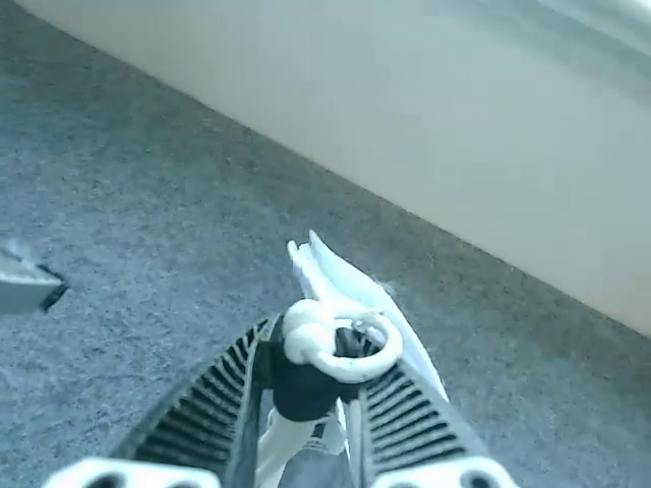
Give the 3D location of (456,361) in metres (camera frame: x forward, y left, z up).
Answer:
(0.373, -0.096, -0.095)

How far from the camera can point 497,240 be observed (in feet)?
1.549

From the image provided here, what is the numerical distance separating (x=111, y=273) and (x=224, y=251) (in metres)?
0.085

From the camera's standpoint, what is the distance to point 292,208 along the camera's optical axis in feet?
1.445

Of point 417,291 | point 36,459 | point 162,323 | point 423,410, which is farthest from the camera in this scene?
point 417,291

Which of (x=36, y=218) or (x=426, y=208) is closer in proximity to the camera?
(x=36, y=218)

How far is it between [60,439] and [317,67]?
368 millimetres

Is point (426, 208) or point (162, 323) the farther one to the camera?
point (426, 208)

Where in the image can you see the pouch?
[341,280]

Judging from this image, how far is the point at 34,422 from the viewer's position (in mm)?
254

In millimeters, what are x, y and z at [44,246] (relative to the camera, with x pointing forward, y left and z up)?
(331, 211, -2)

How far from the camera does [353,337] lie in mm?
116

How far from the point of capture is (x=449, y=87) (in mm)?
412

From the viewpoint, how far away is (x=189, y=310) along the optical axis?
33.1cm

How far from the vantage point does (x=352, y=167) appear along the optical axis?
1.609 feet

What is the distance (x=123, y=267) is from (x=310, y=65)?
0.260 meters

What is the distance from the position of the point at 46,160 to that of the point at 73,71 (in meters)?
0.153

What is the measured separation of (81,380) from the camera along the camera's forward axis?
0.908ft
